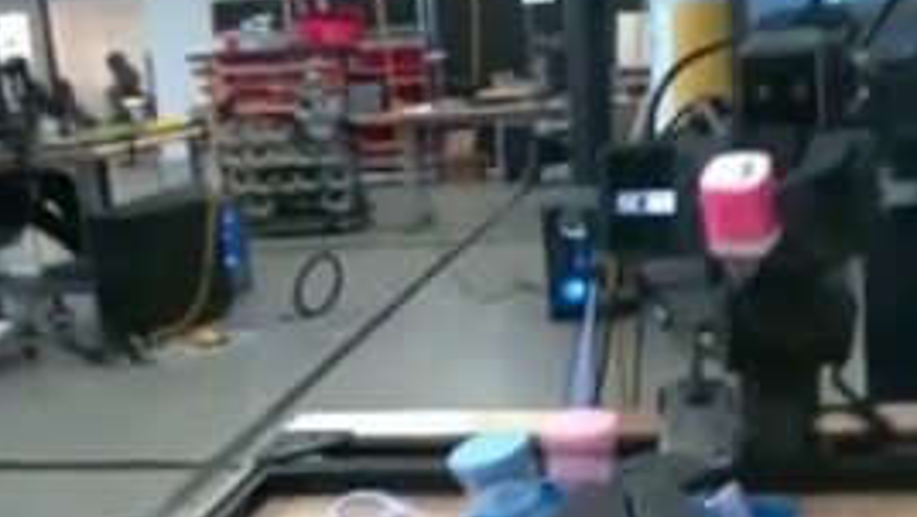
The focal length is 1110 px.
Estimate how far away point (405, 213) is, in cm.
582.8
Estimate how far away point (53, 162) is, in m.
4.343
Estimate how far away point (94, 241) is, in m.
4.089
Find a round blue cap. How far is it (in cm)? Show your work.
Pixel: (494, 457)
Edge pixels: (449, 470), (532, 449)
Size in the image = √((532 - 449)² + (470 - 449)²) = 86 px
Actual size ≈ 4.4 cm
Distance = focal length × actual size / size in the image = 1110 × 4.4 / 86 = 56.8 cm
